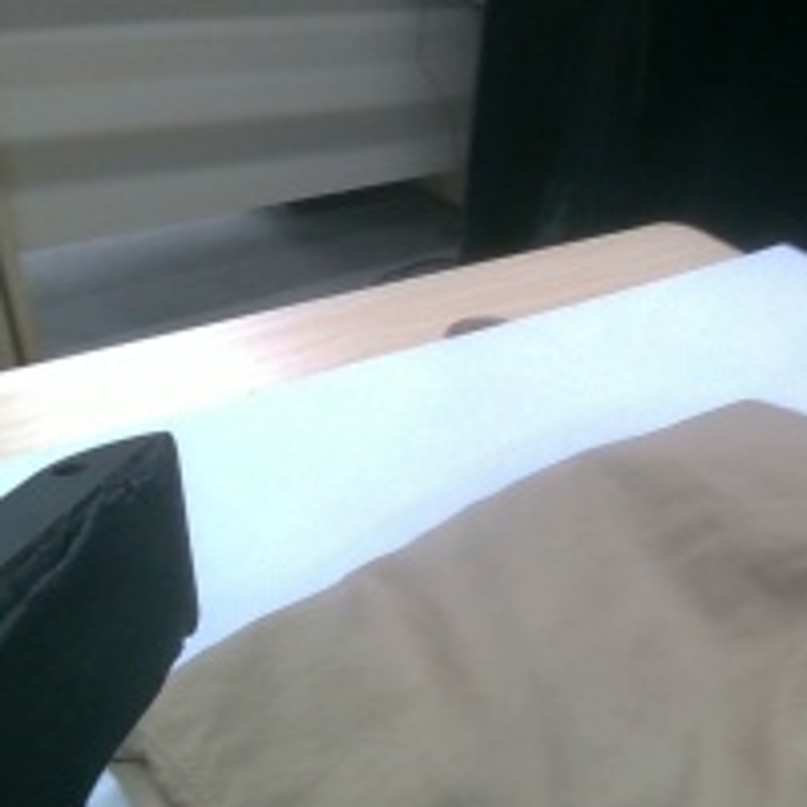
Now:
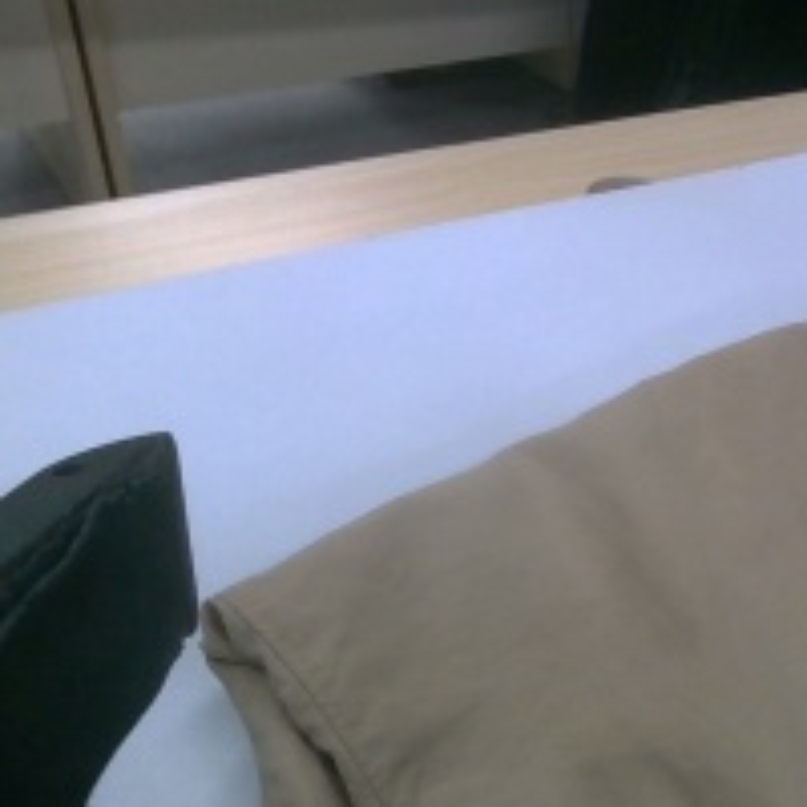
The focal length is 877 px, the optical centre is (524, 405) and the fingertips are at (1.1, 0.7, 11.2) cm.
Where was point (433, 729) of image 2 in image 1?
[284, 798]
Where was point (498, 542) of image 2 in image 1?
[341, 646]
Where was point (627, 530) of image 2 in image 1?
[446, 629]
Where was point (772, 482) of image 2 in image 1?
[568, 580]
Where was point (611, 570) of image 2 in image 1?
[432, 663]
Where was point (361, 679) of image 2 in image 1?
[225, 763]
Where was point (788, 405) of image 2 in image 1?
[584, 517]
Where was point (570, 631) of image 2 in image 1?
[396, 712]
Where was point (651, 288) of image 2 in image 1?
[492, 420]
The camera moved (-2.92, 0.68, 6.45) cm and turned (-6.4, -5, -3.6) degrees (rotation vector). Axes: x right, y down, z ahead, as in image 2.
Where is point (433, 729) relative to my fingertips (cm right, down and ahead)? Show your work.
Same point in image 1: (284, 798)
Lens distortion: small
Without the rotation = (284, 798) rotated by (6.4, 5, 3.6) degrees = (353, 667)
Shift in x = 353 - 433 = -80 px
Pixels from centre = 353 - 524 = -171 px
Depth = (focal length · move right - pixels from centre · move ahead) / shift = (877 · (-2.92) - (-171) · 6.45) / (-80) = (-2560.84 - (-1102.95)) / (-80) = -1457.89 / (-80) = 18.2 cm
Right of the camera = (x - centre x) · depth / focal length = (433 - 524) · 18.2 / 877 = -1.9 cm
Down from the camera = (y - centre y) · depth / focal length = (729 - 405) · 18.2 / 877 = 6.7 cm
From the fingertips = (right, down, depth) - fingertips = (-1.9, 6.7, 18.2) - (1.1, 0.7, 11.2) = (-3.0, 6.0, 7.0) cm
Between the fingers? no
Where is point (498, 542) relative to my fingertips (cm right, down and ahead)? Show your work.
Same point in image 1: (341, 646)
Lens distortion: small
Without the rotation = (341, 646) rotated by (6.4, 5, 3.6) degrees = (412, 532)
Shift in x = 412 - 498 = -86 px
Pixels from centre = 412 - 524 = -112 px
Depth = (focal length · move right - pixels from centre · move ahead) / shift = (877 · (-2.92) - (-112) · 6.45) / (-86) = (-2560.84 - (-722.4)) / (-86) = -1838.44 / (-86) = 21.4 cm
Right of the camera = (x - centre x) · depth / focal length = (498 - 524) · 21.4 / 877 = -0.6 cm
Down from the camera = (y - centre y) · depth / focal length = (542 - 405) · 21.4 / 877 = 3.3 cm
From the fingertips = (right, down, depth) - fingertips = (-0.6, 3.3, 21.4) - (1.1, 0.7, 11.2) = (-1.7, 2.6, 10.2) cm
Between the fingers? no
